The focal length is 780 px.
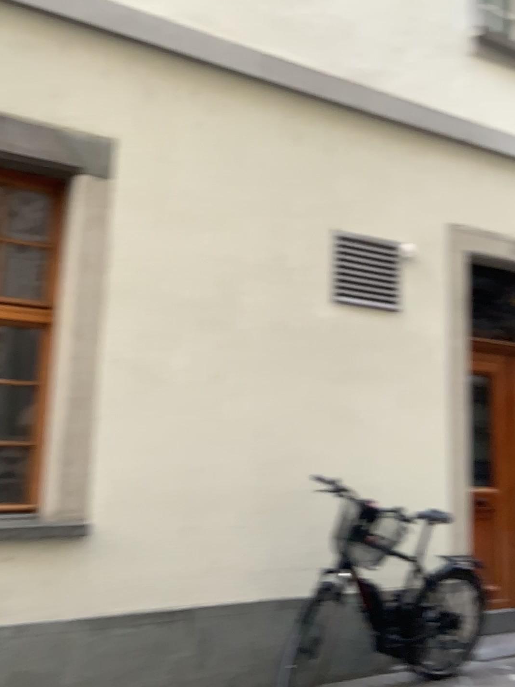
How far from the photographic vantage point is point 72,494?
408 cm

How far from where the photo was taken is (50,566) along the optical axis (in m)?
4.00

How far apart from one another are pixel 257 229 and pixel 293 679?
8.73 ft

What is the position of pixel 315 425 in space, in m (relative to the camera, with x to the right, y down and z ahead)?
(0.36, 0.51, 4.96)

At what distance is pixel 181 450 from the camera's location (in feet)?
14.6

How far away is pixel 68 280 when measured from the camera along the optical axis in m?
4.15

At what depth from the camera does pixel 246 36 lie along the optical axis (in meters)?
4.77

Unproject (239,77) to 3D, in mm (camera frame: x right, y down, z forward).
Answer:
(-115, -1674, 4838)

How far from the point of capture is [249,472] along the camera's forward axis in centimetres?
470

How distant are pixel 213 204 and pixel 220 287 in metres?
0.51

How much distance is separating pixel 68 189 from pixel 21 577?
204cm

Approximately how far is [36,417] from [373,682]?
8.40 ft

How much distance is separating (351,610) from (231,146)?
2861 millimetres

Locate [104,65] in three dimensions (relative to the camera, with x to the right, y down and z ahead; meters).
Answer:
(-0.87, -1.57, 4.35)

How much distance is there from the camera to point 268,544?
15.5 ft

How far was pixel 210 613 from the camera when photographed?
446 centimetres

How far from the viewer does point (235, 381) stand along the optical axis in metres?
4.68
